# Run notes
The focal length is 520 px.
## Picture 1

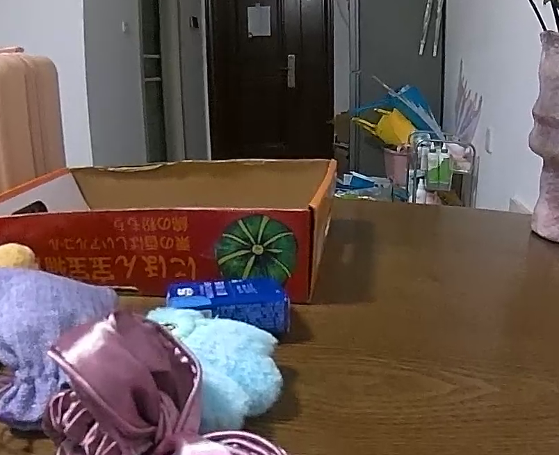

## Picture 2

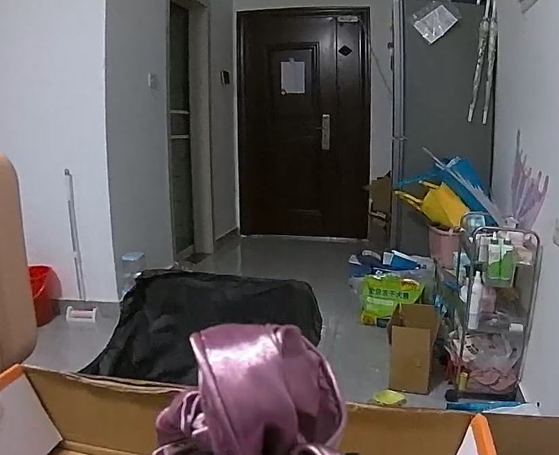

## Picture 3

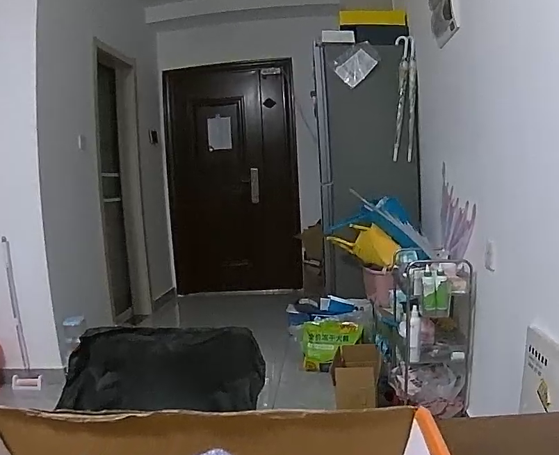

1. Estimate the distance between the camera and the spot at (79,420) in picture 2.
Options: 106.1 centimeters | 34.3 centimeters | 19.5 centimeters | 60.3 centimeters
34.3 centimeters
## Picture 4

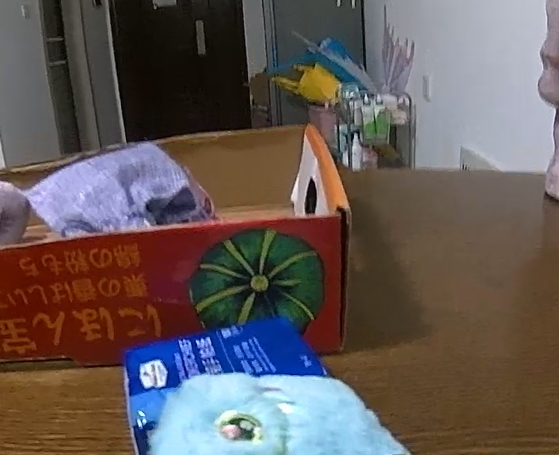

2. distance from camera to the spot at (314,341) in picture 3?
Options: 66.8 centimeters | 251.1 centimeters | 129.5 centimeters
251.1 centimeters
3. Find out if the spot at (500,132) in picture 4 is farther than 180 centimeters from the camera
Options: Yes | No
No
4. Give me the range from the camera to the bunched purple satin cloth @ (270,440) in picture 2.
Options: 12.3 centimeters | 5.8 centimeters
12.3 centimeters
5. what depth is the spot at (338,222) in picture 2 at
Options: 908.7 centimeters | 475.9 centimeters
475.9 centimeters
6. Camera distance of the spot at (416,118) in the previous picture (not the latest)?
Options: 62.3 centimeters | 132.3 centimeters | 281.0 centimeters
281.0 centimeters
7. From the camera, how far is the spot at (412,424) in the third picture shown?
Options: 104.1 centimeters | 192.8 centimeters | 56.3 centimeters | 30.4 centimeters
30.4 centimeters
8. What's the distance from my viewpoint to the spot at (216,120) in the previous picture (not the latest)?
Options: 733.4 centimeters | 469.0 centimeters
469.0 centimeters
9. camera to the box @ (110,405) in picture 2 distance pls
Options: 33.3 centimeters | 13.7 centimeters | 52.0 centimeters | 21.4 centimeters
33.3 centimeters
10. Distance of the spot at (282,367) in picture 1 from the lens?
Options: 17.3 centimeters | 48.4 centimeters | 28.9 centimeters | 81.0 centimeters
28.9 centimeters
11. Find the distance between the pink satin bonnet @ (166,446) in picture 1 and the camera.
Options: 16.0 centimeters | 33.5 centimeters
16.0 centimeters
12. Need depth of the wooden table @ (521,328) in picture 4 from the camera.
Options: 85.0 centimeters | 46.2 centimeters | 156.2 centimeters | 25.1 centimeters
25.1 centimeters
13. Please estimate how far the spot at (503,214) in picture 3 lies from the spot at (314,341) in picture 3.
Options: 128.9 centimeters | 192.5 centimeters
128.9 centimeters
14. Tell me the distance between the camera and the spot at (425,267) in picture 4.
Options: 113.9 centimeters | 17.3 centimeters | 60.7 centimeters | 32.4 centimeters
32.4 centimeters
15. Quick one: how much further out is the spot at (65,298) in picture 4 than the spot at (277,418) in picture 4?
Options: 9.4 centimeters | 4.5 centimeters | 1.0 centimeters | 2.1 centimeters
9.4 centimeters
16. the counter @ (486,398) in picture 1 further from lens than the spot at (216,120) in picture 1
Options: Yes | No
No
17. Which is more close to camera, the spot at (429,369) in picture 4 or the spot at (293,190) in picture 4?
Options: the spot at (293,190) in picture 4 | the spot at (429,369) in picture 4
the spot at (429,369) in picture 4
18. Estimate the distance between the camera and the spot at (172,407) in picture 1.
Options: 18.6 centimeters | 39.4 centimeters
18.6 centimeters
